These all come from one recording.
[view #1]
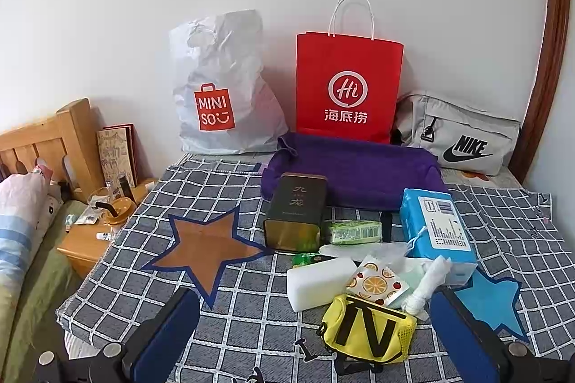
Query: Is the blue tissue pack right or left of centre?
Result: Right.
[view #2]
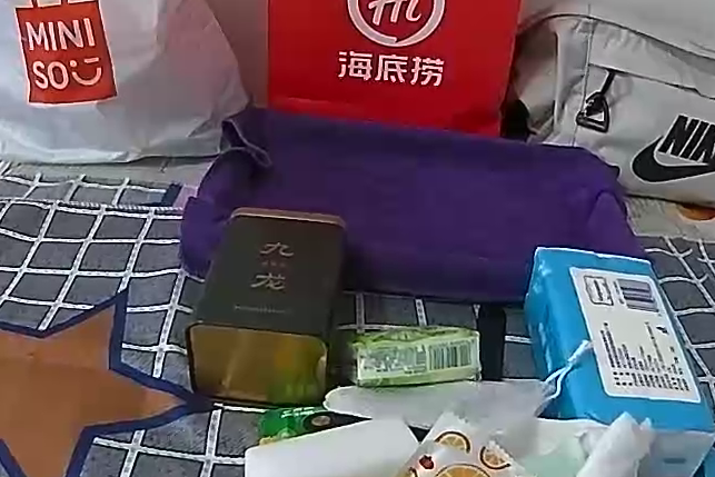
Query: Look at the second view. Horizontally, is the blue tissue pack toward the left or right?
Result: Right.
